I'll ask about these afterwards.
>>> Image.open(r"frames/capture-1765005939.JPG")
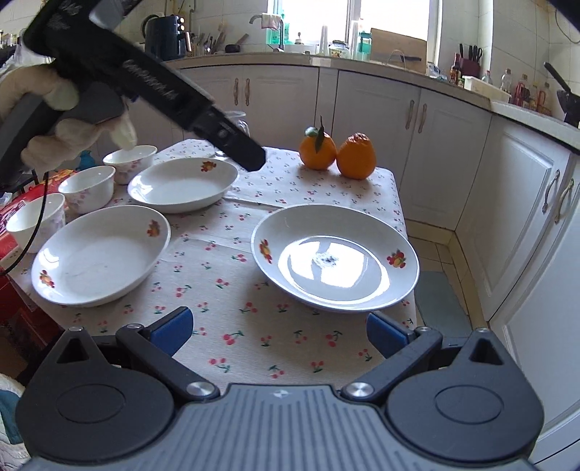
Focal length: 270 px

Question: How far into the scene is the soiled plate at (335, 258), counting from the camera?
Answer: 306 mm

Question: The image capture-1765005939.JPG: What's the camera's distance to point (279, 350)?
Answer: 211 mm

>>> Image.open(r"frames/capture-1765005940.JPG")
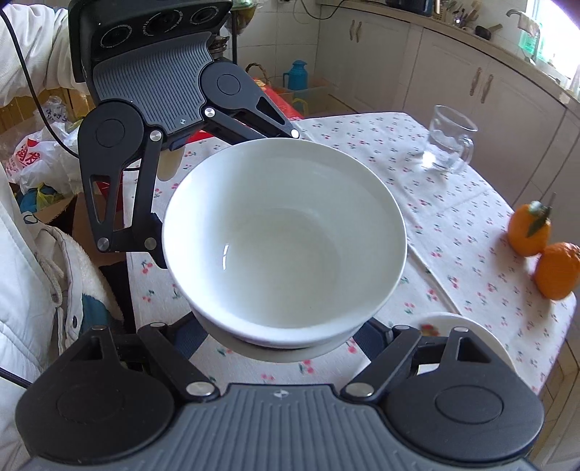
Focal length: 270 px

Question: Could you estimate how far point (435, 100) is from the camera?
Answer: 967 mm

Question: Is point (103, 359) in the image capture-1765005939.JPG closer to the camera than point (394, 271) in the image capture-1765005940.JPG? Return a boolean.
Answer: true

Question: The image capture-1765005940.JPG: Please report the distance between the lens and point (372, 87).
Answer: 1292 mm

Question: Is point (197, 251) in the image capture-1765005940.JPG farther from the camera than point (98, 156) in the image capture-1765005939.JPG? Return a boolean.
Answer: false

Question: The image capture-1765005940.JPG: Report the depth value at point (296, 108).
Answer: 1359 mm

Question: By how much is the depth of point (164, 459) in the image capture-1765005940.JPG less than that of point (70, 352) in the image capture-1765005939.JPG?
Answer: 31 mm

